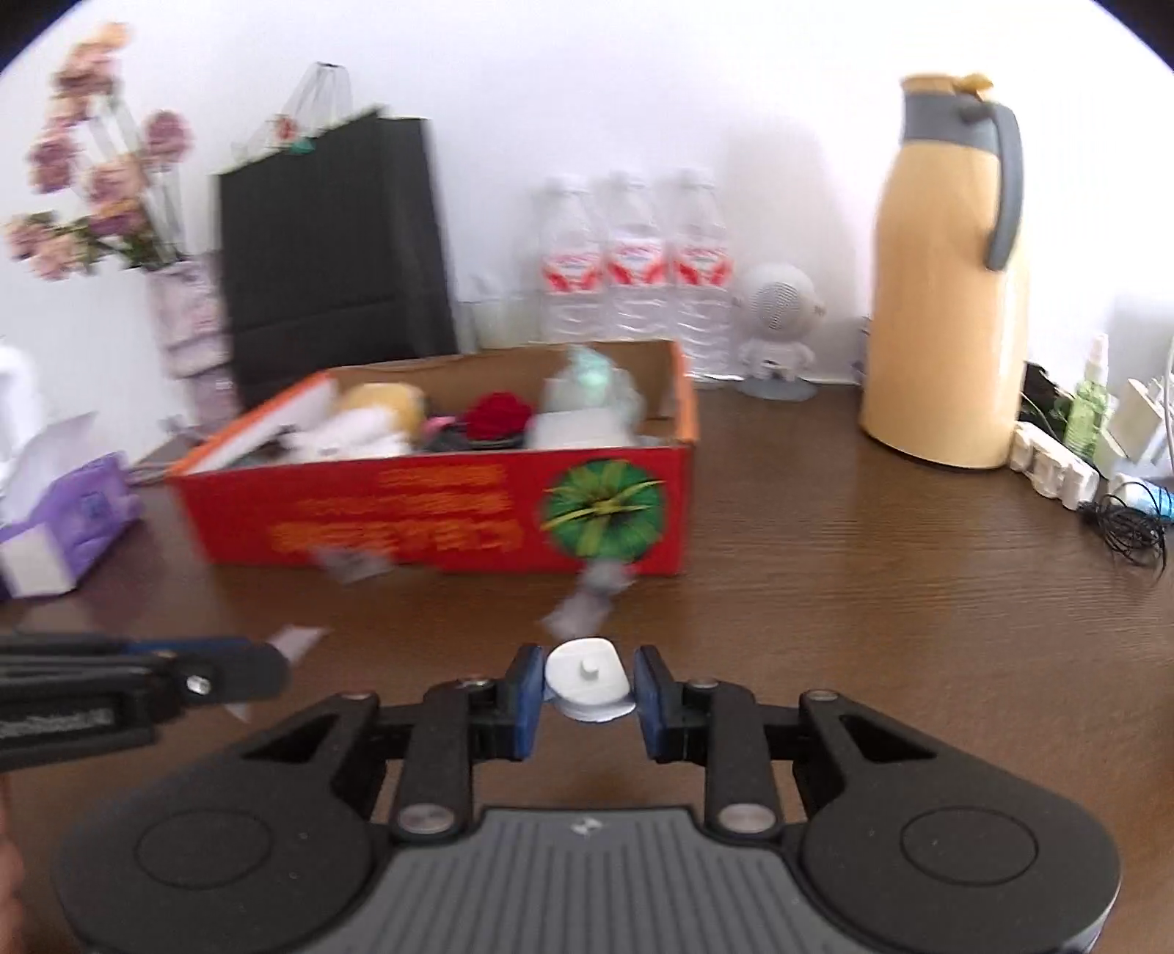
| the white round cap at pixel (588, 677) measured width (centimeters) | 2 |
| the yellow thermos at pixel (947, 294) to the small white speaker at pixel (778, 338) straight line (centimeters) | 20 |
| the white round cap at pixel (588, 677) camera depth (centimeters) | 13 |
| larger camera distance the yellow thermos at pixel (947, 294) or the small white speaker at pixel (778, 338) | small white speaker |
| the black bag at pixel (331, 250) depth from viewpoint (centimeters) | 44 |
